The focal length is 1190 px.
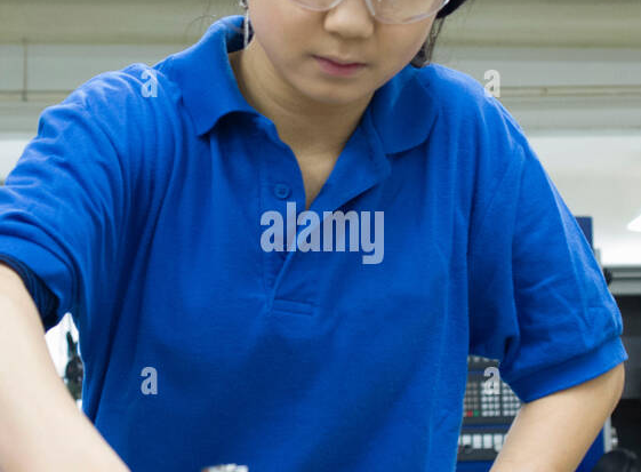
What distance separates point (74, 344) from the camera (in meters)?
2.88

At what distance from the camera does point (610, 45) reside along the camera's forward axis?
611 cm

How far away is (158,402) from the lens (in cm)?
115

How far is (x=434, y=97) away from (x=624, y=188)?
8.67 m

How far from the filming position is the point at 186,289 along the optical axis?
114cm

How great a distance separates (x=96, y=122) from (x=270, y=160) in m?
0.20

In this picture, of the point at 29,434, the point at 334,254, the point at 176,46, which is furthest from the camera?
the point at 176,46

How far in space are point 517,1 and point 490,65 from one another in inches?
14.3

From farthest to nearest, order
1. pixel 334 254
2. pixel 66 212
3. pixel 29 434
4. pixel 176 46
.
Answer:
pixel 176 46 → pixel 334 254 → pixel 66 212 → pixel 29 434

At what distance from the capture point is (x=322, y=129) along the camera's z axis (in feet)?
4.22

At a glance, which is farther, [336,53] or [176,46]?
[176,46]

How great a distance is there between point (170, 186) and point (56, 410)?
1.30ft

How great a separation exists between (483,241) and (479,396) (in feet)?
8.34

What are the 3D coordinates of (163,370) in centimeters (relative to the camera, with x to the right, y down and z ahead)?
(-15, 13, 115)

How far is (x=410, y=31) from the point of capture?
3.62ft

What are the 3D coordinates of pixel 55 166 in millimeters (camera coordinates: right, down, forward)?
(-229, -60, 1035)

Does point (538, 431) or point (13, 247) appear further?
point (538, 431)

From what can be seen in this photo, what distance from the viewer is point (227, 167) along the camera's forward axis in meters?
1.21

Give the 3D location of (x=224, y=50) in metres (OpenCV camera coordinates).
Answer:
(-0.10, -0.20, 1.29)

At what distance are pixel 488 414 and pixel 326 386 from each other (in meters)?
2.66

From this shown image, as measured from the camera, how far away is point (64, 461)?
776mm

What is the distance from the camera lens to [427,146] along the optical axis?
50.4 inches

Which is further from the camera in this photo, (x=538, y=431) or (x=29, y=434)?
(x=538, y=431)
